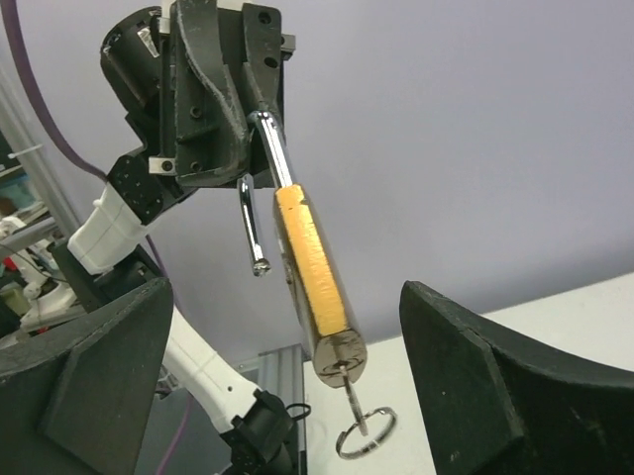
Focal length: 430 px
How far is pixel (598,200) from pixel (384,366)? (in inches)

They're about 18.9 in apart.

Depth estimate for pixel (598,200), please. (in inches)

30.7 in.

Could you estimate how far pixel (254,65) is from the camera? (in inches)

That's 8.5 in.

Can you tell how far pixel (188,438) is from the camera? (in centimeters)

The camera is 74.3 cm from pixel (188,438).

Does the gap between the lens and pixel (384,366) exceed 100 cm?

No.

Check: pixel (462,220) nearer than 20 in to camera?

No.

